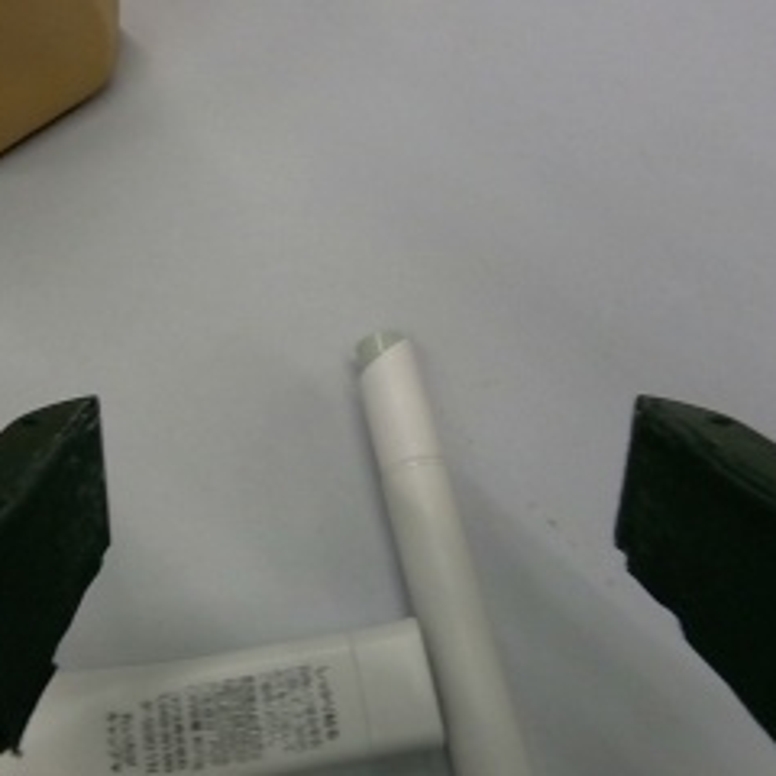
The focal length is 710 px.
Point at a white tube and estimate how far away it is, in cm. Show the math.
Position in the image: (431, 583)
Edge pixels: (402, 566), (467, 549)
Apparent size = √((467 − 402)² + (566 − 549)²) = 67 px
Actual size ≈ 1.3 cm
Depth = focal length × actual size / apparent size = 710 × 1.3 / 67 = 13.8 cm
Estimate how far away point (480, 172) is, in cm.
17.2
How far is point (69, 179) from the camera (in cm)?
17.4
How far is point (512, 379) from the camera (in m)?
0.151
